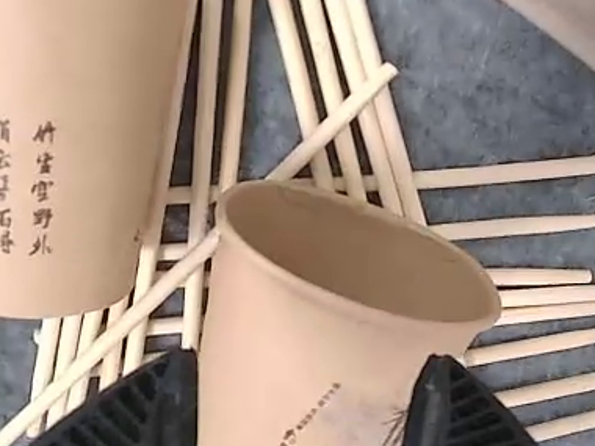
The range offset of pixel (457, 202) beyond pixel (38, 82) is 8.7 cm.
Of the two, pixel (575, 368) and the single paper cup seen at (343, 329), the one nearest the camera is the single paper cup seen at (343, 329).
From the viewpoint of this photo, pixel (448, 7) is 22.3 cm away.
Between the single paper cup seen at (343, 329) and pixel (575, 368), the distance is 13.6 cm.
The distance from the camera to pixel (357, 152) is 23.0 cm.
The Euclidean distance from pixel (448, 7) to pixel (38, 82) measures 12.9 cm.
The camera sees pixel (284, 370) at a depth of 15.9 cm.
